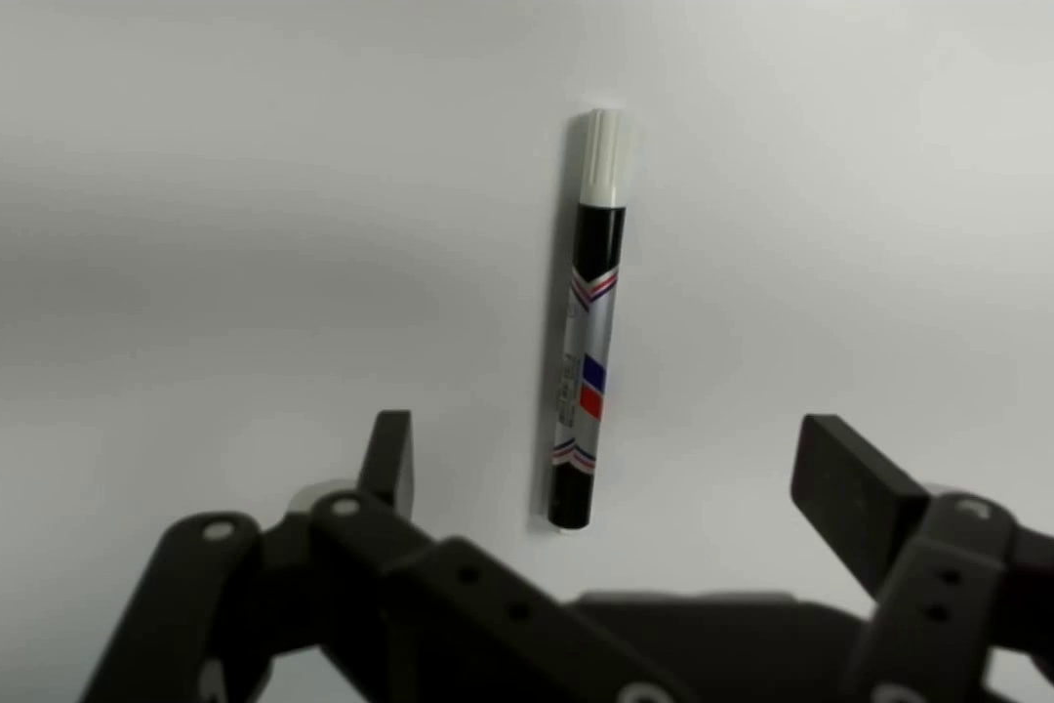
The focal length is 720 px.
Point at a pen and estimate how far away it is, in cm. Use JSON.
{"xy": [607, 152], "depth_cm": 21.5}
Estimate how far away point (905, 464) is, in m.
0.277
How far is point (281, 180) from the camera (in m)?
0.223
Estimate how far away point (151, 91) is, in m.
0.212
